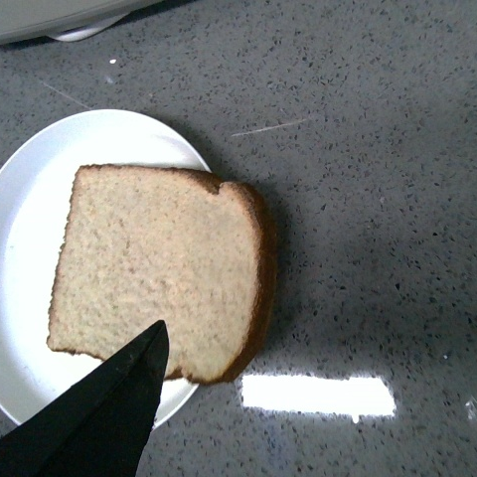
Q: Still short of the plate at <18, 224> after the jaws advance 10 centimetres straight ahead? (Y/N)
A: Y
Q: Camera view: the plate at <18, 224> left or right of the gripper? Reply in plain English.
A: To grasp the plate at <18, 224>, the jaws have to slide left.
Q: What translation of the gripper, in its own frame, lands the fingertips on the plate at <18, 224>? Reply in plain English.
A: The TCP reaches the plate at <18, 224> after a tool-frame translation of 17.9 centimetres to the left, 4.3 centimetres down and 14.2 centimetres forward.
